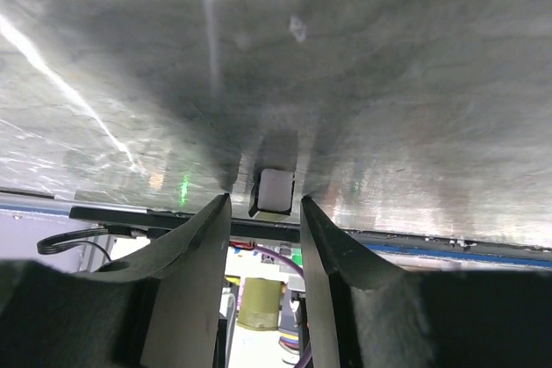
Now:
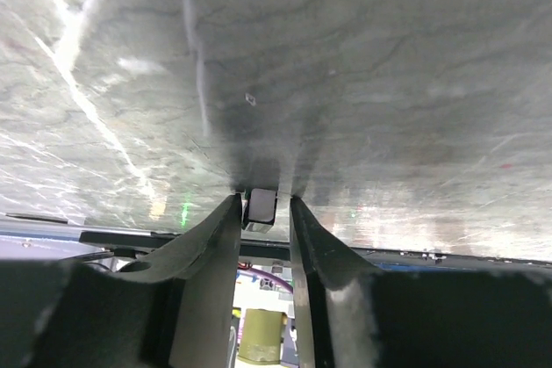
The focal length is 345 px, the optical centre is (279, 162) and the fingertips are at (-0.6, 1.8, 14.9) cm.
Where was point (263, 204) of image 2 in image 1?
[277, 189]
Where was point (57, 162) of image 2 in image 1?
[15, 131]
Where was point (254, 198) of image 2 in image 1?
[265, 181]
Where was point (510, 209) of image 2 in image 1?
out of view
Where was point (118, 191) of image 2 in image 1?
[101, 168]
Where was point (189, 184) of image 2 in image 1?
[190, 163]
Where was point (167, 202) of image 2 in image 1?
[162, 181]
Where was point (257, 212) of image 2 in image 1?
[269, 199]
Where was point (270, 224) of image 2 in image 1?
[286, 214]
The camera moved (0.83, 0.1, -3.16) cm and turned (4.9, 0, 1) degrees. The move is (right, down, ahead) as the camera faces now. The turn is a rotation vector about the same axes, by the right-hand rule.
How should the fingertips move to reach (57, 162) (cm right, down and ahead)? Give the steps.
Match in image 1: (15, 131)
Lens distortion: small
Without the rotation = (15, 131) rotated by (-4.9, 0, -1) degrees = (16, 165)
Parallax in x = 16 - 57 = -41 px
Pixels from centre = 16 - 279 = -263 px
Depth = (focal length × move right - pixels from centre × move ahead) / parallax = (345 × 0.83 - (-263) × (-3.16)) / (-41) = (286.35 - 831.08) / (-41) = -544.73 / (-41) = 13.3 cm
Right of the camera = (x - centre x) × depth / focal length = (57 - 279) × 13.3 / 345 = -8.6 cm
Down from the camera = (y - centre y) × depth / focal length = (162 - 162) × 13.3 / 345 = 0.0 cm
From the fingertips = (right, down, depth) - fingertips = (-8.6, 0.0, 13.3) - (-0.6, 1.8, 14.9) = (-8.0, -1.8, -1.6) cm
Would closing now pinch that exact spot? no
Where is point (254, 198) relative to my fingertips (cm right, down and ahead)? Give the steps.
Match in image 1: (265, 181)
Lens distortion: small
Without the rotation = (265, 181) rotated by (-4.9, 0, -1) degrees = (265, 211)
Parallax in y = 211 - 198 = 13 px
Pixels from centre = 211 - 162 = 49 px
Depth = (focal length × move down - pixels from centre × move ahead) / parallax = (345 × 0.1 - 49 × (-3.16)) / 13 = (34.5 - (-154.84)) / 13 = 189.34 / 13 = 14.6 cm
Right of the camera = (x - centre x) × depth / focal length = (254 - 279) × 14.6 / 345 = -1.1 cm
Down from the camera = (y - centre y) × depth / focal length = (198 - 162) × 14.6 / 345 = 1.5 cm
From the fingertips = (right, down, depth) - fingertips = (-1.1, 1.5, 14.6) - (-0.6, 1.8, 14.9) = (-0.5, -0.3, -0.3) cm
Would closing now pinch that exact spot? yes
